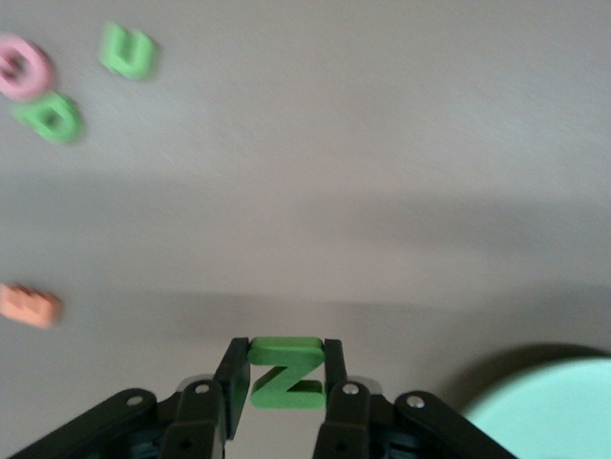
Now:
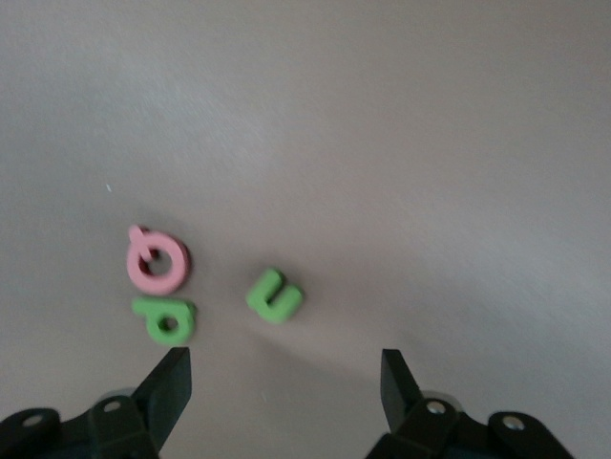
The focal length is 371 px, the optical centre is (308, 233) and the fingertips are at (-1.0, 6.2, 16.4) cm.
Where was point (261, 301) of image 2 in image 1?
[117, 60]
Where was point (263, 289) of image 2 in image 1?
[114, 46]
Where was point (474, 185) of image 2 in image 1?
out of view
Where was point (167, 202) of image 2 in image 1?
out of view
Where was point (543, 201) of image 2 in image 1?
out of view
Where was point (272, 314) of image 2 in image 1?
[132, 69]
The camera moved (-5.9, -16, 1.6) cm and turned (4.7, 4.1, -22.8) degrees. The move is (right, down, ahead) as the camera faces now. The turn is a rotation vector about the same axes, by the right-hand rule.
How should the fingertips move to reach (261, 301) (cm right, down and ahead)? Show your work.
Match in image 1: (117, 60)
Lens distortion: small
With the camera's turn undone = (117, 60) rotated by (-4.7, -4.1, 22.8) degrees = (168, 26)
Disparity in y = 26 - 301 = -275 px
Pixels from centre = 26 - 233 = -207 px
Depth = (focal length * move down - pixels from centre * move ahead) / disparity = (371 * (-16) - (-207) * 1.6) / (-275) = (-5936 - (-331.2)) / (-275) = -5604.8 / (-275) = 20.4 cm
Right of the camera = (x - centre x) * depth / focal length = (261 - 308) * 20.4 / 371 = -2.6 cm
Down from the camera = (y - centre y) * depth / focal length = (301 - 233) * 20.4 / 371 = 3.7 cm
Offset = (right, down, depth) - fingertips = (-2.6, 3.7, 20.4) - (-1.0, 6.2, 16.4) = (-1.6, -2.5, 4.0) cm
Would closing now pinch that exact spot? no
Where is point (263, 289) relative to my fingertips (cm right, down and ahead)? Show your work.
Match in image 1: (114, 46)
Lens distortion: small
With the camera's turn undone = (114, 46) rotated by (-4.7, -4.1, 22.8) degrees = (171, 13)
Disparity in y = 13 - 289 = -276 px
Pixels from centre = 13 - 233 = -220 px
Depth = (focal length * move down - pixels from centre * move ahead) / disparity = (371 * (-16) - (-220) * 1.6) / (-276) = (-5936 - (-352)) / (-276) = -5584 / (-276) = 20.2 cm
Right of the camera = (x - centre x) * depth / focal length = (263 - 308) * 20.2 / 371 = -2.5 cm
Down from the camera = (y - centre y) * depth / focal length = (289 - 233) * 20.2 / 371 = 3.0 cm
Offset = (right, down, depth) - fingertips = (-2.5, 3.0, 20.2) - (-1.0, 6.2, 16.4) = (-1.5, -3.2, 3.8) cm
Would closing now pinch that exact spot? no
